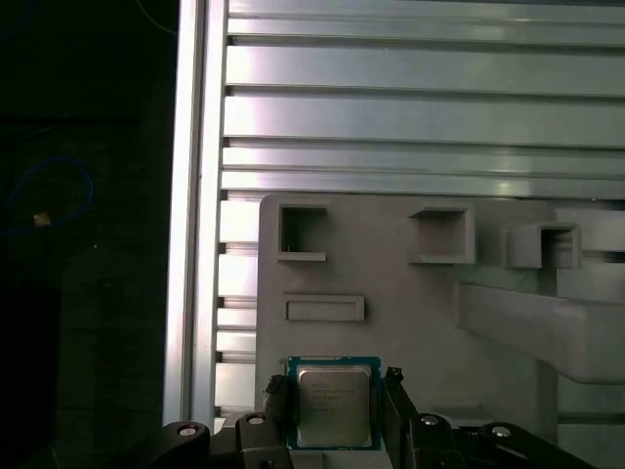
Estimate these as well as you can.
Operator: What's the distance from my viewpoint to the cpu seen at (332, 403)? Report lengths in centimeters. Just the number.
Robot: 15.1
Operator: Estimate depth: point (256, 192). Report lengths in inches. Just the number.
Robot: 11.5
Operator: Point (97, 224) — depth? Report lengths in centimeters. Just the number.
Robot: 114.4
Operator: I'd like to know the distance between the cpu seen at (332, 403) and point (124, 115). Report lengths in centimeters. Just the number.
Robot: 123.8
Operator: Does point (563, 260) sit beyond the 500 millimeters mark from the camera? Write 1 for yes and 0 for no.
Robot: 0
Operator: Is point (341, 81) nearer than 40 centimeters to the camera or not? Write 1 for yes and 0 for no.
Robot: 1
